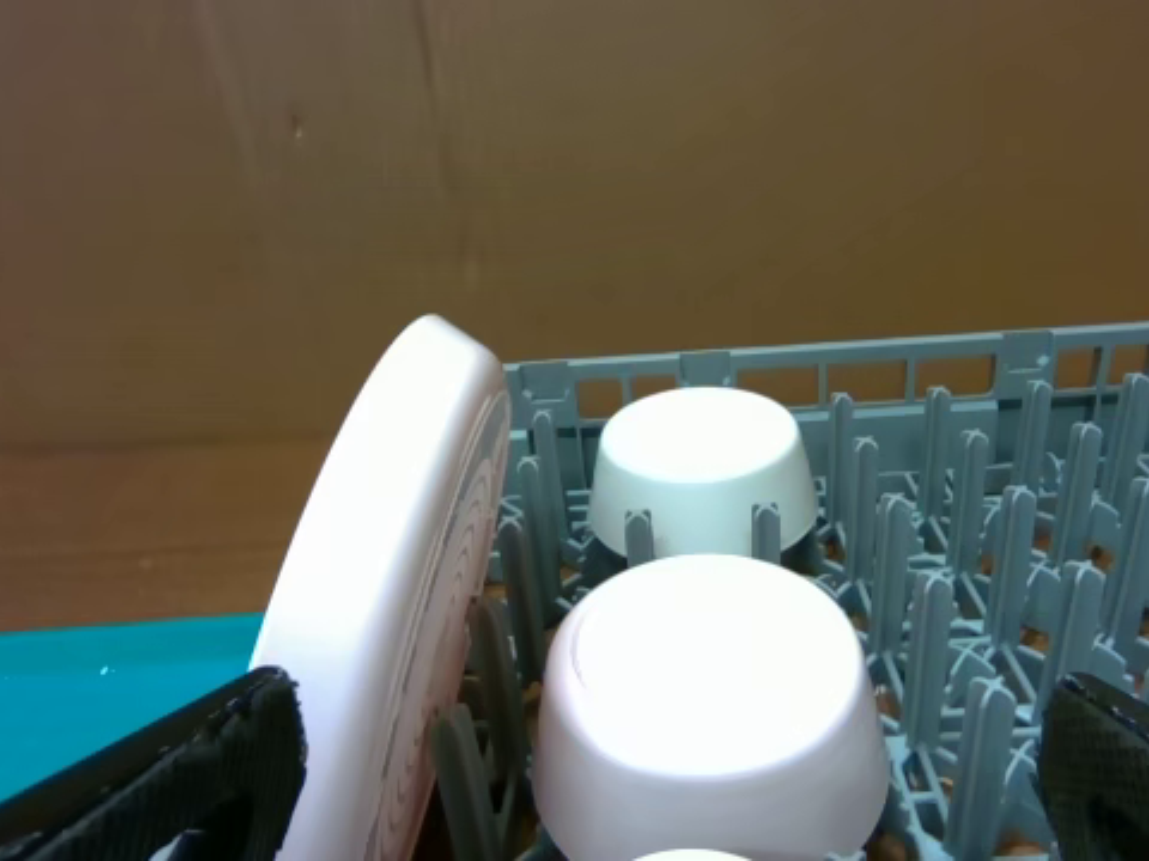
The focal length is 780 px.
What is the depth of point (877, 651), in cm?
34.3
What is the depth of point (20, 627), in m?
0.425
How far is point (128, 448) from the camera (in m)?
0.643
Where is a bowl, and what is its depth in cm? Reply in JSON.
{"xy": [709, 733], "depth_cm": 21.0}
